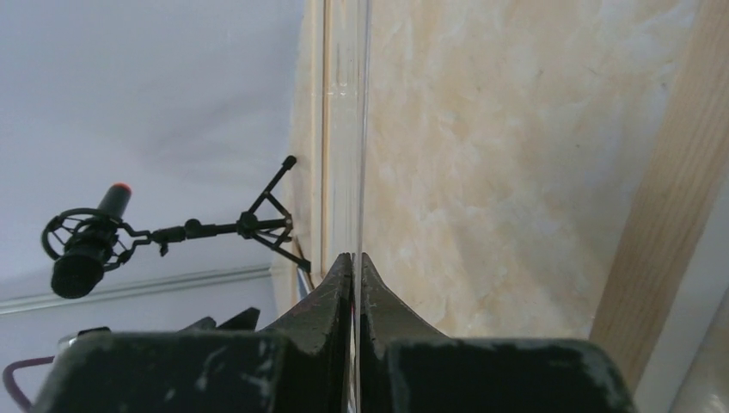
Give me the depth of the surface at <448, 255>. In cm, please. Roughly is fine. Depth: 20 centimetres.
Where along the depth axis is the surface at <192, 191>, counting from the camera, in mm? 729 millimetres, roughly.
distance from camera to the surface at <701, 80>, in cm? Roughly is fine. Looks like 9 centimetres.
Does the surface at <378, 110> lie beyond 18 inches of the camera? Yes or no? no
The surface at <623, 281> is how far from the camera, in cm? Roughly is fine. That's 11 centimetres.
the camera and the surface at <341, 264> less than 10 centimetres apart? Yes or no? no
